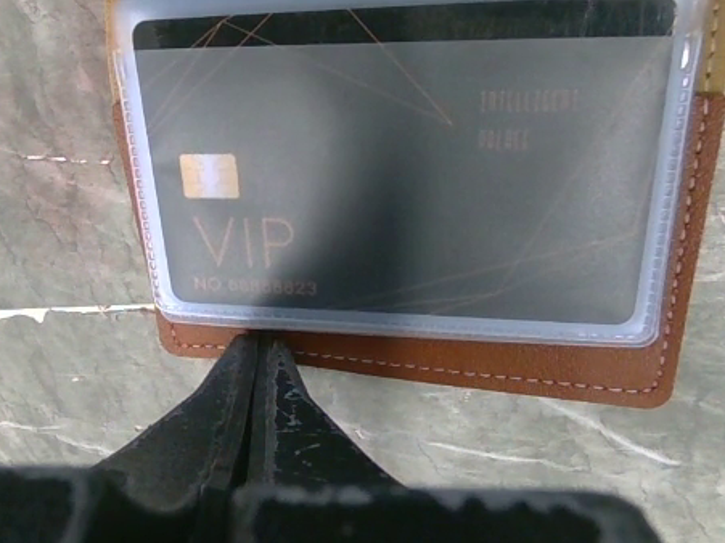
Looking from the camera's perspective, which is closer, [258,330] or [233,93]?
[233,93]

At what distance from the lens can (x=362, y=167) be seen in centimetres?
11.9

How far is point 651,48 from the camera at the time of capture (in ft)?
0.35

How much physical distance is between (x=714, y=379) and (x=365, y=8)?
0.314 feet

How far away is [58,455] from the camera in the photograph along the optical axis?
0.18 meters

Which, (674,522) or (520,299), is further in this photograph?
(674,522)

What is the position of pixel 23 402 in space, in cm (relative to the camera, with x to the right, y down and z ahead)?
(-8.9, 3.4, 17.3)

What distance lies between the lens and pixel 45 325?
162mm

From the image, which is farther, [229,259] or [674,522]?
[674,522]

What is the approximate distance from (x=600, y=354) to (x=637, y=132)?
41 mm

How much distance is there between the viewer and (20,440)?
179mm

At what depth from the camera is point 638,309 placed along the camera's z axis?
4.79 inches

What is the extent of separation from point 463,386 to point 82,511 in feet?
0.38

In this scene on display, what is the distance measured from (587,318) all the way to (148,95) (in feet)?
0.28

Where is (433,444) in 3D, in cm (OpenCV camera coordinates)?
(1.5, 3.8, 15.6)

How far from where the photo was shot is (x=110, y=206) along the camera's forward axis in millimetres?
145

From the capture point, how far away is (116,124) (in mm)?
137

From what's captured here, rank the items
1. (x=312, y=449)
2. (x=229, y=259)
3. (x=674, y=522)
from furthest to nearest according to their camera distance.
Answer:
(x=674, y=522) > (x=229, y=259) > (x=312, y=449)

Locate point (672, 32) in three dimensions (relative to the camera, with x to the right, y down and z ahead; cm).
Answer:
(4.5, -3.5, 10.5)

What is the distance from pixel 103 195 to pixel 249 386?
62 millimetres

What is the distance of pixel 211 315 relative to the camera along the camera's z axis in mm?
137

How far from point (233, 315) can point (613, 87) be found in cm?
7.8

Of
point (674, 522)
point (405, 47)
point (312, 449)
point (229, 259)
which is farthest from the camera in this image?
point (674, 522)
